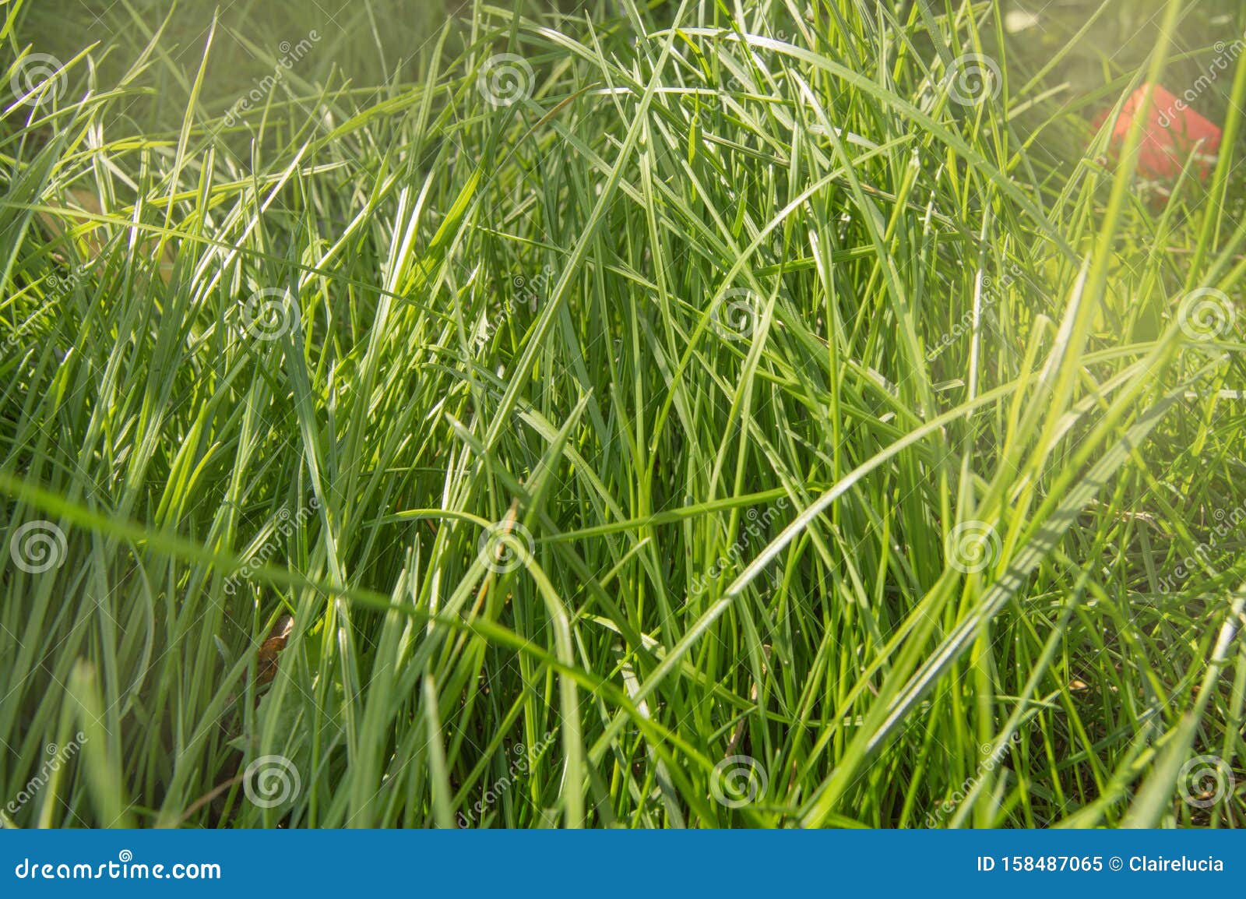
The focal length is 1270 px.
Which is nearer to us in this shot, the red object or the spot at pixel [642, 392]? Reply in plain English.
Of the spot at pixel [642, 392] and the red object, the one nearer the lens is the spot at pixel [642, 392].
Which is nearer to us in this shot, the spot at pixel [381, 491] or the spot at pixel [1087, 10]? Reply in plain English.
Of the spot at pixel [1087, 10] and the spot at pixel [381, 491], the one nearer the lens is the spot at pixel [381, 491].
How far back from the lens is the spot at pixel [1221, 505]? No need to be exact. Reply in plain English.
The spot at pixel [1221, 505] is at a depth of 46 cm.
